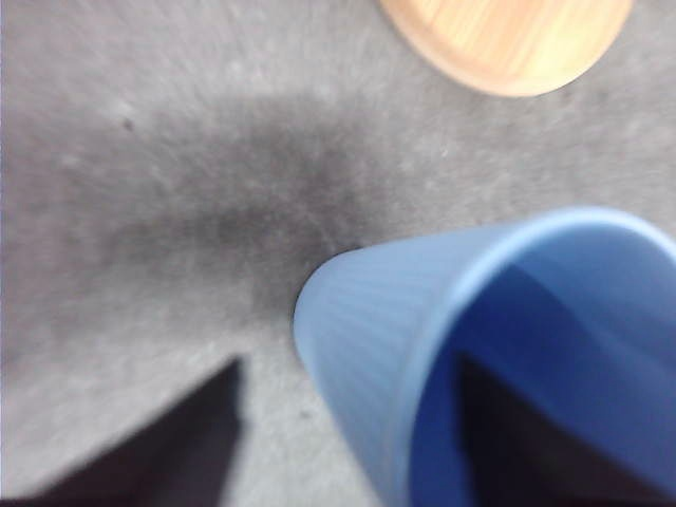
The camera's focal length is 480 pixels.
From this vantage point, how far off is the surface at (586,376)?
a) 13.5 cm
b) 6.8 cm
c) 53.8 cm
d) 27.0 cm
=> a
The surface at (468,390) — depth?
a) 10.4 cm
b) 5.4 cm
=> a
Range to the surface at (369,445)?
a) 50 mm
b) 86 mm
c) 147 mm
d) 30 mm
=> b
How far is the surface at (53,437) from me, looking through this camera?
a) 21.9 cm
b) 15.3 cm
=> b
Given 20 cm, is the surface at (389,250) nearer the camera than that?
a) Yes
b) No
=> a
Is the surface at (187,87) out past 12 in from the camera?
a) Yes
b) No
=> b
